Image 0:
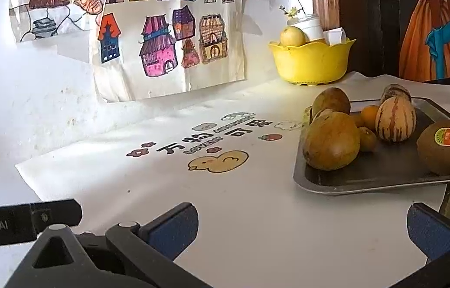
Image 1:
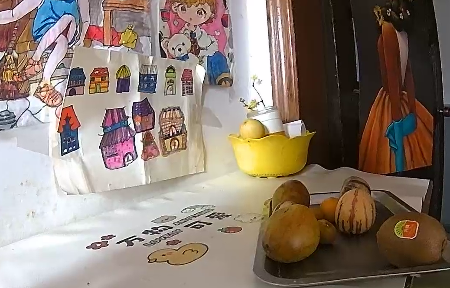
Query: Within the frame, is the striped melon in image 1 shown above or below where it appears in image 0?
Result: below
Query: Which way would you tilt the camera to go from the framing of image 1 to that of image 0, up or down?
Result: down
